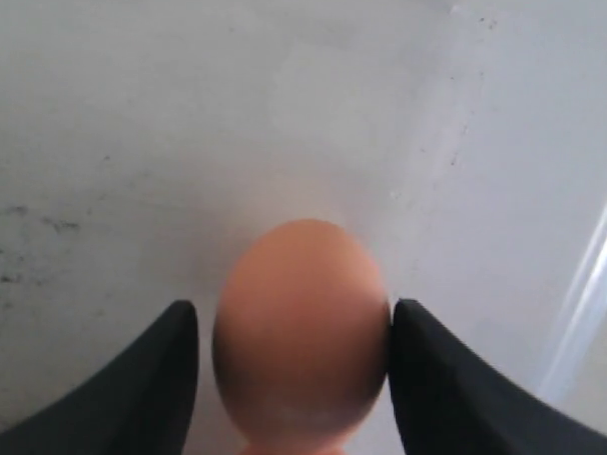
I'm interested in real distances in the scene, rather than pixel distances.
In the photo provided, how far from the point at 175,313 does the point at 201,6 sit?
7.3 cm

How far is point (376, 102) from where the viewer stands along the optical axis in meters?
0.13

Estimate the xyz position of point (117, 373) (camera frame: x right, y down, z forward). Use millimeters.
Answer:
(-31, 25, 85)

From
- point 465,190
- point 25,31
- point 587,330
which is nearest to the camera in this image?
point 25,31

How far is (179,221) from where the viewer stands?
0.13 m

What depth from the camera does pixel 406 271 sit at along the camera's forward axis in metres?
0.15

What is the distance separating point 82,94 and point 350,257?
7.7 cm

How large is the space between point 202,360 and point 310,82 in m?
0.09

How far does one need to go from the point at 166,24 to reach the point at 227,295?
6.7 centimetres

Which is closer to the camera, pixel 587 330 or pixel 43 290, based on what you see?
pixel 43 290

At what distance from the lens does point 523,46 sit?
0.13m

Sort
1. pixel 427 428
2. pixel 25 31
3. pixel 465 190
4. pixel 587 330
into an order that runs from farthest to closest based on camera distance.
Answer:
pixel 587 330, pixel 465 190, pixel 25 31, pixel 427 428

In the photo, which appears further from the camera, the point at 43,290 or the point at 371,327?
the point at 43,290

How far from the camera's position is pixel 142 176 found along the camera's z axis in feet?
0.42

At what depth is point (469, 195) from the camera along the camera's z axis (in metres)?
0.14

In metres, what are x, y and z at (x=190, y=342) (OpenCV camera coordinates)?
(-0.025, 0.026, 0.112)

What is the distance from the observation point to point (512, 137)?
137 millimetres

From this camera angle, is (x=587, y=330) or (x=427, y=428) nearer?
(x=427, y=428)

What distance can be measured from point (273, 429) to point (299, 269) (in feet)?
0.11

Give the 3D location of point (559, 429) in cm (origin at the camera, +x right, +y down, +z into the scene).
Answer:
(3.6, 2.8, 7.1)

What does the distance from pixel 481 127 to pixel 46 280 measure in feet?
0.41

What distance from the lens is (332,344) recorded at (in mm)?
103

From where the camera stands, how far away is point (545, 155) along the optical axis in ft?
0.46
